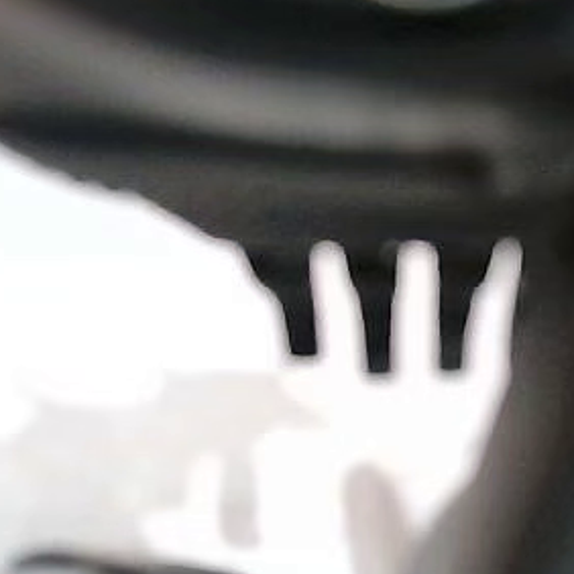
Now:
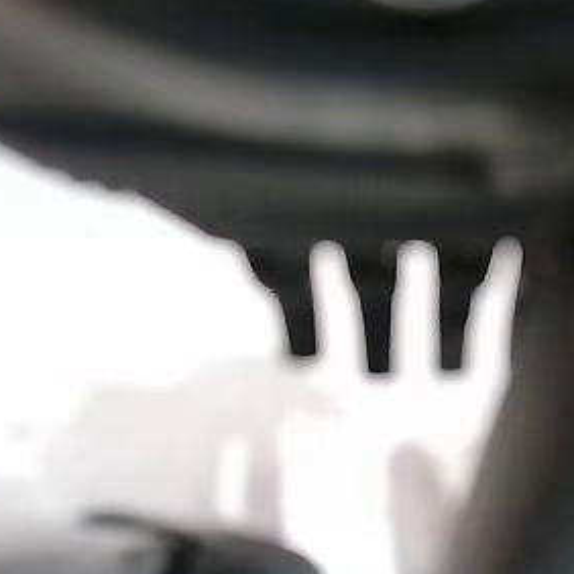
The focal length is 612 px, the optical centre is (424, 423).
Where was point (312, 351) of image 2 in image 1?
on the gripper
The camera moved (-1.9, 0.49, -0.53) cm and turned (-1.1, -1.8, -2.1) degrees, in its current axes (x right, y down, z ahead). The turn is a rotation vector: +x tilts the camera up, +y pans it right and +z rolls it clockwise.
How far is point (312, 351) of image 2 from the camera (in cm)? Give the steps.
In image 1: it moves with the camera, so can't triangulate
Depth ≈ 16.5 cm
